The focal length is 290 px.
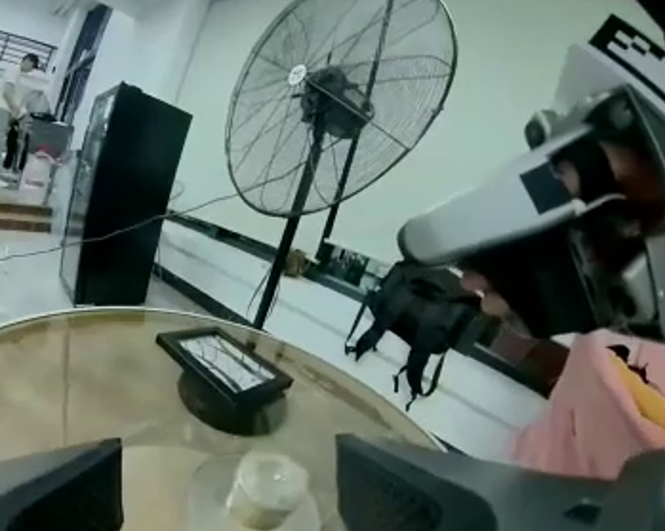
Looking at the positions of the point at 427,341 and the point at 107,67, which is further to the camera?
the point at 107,67

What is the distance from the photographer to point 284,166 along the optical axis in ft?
2.890

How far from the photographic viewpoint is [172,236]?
187.6cm

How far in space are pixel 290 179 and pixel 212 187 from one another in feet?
4.505

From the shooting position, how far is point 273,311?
149.2 centimetres

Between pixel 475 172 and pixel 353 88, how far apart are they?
79.9cm

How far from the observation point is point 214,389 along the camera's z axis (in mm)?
275

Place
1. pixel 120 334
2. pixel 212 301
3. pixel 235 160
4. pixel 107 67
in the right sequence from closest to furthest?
pixel 120 334 < pixel 235 160 < pixel 212 301 < pixel 107 67

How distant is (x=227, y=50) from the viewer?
78.67 inches

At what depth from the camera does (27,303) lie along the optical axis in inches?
32.50

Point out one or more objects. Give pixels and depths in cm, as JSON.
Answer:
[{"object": "black framed panel", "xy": [223, 375], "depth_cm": 30.5}, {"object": "large floor fan", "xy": [340, 90], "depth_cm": 80.1}, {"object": "black box", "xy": [128, 187], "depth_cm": 108.7}]

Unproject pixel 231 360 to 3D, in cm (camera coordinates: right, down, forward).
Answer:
(-12.8, 12.6, 34.8)

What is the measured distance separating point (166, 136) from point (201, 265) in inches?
33.58

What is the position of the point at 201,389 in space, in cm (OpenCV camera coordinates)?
(-14.3, 14.2, 28.2)

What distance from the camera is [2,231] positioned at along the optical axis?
140.4cm

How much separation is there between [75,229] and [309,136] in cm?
117.7

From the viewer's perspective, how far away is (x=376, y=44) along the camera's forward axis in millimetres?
788

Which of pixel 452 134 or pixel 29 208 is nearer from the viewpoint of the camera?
pixel 452 134
